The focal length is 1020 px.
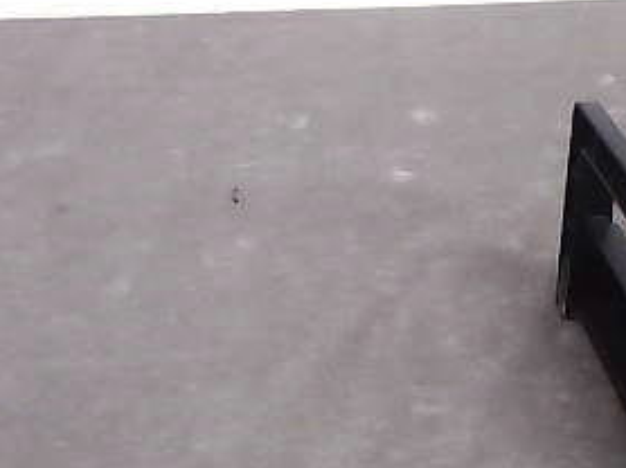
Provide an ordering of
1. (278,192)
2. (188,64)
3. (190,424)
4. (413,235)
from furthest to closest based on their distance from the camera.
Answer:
(188,64) > (278,192) > (413,235) > (190,424)

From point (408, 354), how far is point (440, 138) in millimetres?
192

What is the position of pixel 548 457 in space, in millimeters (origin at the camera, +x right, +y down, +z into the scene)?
(71, 68, 302)

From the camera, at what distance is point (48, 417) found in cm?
33.9

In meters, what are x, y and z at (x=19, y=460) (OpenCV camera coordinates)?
(-0.090, 0.070, 0.321)

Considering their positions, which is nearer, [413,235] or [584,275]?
[584,275]

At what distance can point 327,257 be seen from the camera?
16.57 inches

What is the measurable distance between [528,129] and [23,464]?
0.312 metres

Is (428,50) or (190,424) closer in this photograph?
(190,424)

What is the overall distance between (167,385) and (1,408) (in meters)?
0.053

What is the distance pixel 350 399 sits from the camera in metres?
0.335

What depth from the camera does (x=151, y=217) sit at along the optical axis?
0.461 metres

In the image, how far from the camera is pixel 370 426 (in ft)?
1.058

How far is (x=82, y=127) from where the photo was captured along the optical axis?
0.555m

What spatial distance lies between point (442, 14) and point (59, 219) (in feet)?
1.123

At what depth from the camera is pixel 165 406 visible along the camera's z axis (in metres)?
0.340

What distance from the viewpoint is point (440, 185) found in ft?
1.554

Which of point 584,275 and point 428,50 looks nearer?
point 584,275

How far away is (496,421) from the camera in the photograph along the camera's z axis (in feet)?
1.050

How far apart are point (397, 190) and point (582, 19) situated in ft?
0.918

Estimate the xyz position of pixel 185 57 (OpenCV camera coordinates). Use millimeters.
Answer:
(-76, -107, 649)

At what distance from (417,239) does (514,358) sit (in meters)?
0.093

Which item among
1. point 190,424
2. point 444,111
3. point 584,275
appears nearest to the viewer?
point 190,424
